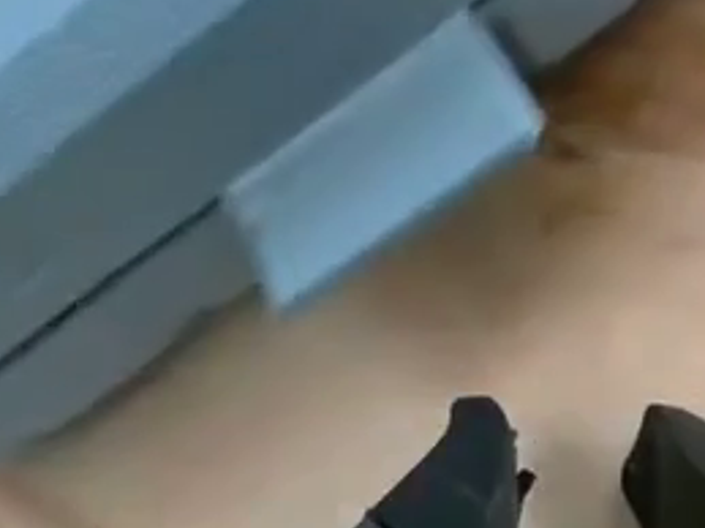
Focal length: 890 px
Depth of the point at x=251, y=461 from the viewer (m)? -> About 0.135m from the camera.
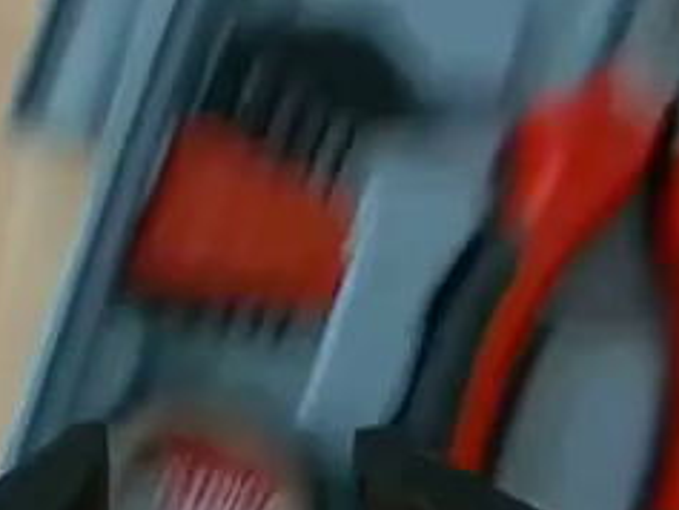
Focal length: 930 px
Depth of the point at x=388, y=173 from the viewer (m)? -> About 0.159m from the camera.
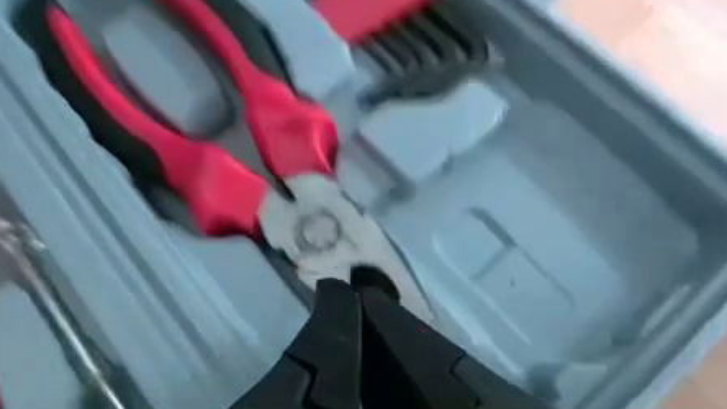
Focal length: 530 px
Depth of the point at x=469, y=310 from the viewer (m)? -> About 0.134m from the camera.
